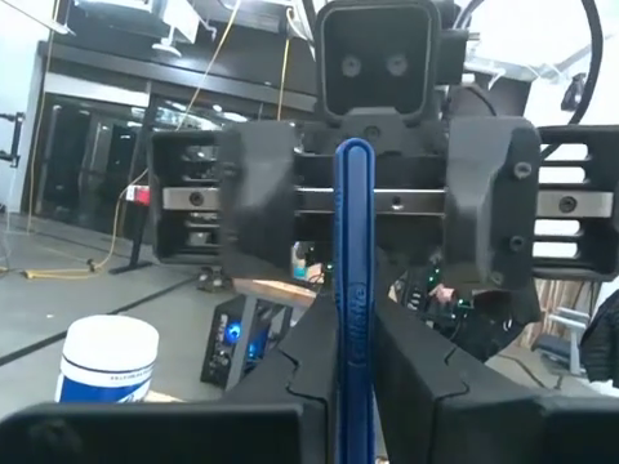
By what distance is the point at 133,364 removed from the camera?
1.635 feet

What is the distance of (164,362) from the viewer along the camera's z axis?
2725 mm

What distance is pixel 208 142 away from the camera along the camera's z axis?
180 mm

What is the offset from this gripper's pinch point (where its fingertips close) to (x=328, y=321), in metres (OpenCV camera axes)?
(-0.008, -0.001, -0.022)

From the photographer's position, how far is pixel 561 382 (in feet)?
10.237

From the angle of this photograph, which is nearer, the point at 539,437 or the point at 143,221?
the point at 539,437

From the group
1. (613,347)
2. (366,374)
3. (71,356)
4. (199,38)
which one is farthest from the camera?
(199,38)

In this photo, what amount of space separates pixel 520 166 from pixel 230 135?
0.102m

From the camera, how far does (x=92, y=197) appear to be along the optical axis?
4743mm

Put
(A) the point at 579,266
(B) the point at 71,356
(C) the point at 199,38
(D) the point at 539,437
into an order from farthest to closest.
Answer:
(C) the point at 199,38
(B) the point at 71,356
(A) the point at 579,266
(D) the point at 539,437

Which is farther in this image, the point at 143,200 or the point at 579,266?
the point at 143,200

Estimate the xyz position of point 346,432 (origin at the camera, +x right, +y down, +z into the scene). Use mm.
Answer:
(8, 44, 90)

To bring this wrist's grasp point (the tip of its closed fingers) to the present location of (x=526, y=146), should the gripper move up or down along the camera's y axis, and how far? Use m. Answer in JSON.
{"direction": "up", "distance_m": 0.048}

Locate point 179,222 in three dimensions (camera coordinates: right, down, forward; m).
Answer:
(-0.055, -0.004, 0.180)

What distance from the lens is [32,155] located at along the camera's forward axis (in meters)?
4.722

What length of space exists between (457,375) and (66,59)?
5.617m

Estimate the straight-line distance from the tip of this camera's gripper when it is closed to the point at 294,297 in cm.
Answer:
176.8

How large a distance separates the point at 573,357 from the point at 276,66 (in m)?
3.907

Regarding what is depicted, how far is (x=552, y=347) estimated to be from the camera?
10.452 feet

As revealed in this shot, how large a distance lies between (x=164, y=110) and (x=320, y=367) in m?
5.055

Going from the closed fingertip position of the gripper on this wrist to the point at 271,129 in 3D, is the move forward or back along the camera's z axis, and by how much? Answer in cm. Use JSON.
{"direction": "forward", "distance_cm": 4.3}

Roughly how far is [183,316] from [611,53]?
4485mm

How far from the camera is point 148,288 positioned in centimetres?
414.2

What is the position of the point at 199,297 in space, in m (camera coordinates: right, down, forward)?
(-1.098, 0.649, 4.176)

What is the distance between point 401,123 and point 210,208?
87mm

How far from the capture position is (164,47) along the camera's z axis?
4.546 metres

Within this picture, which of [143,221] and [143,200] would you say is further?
[143,221]
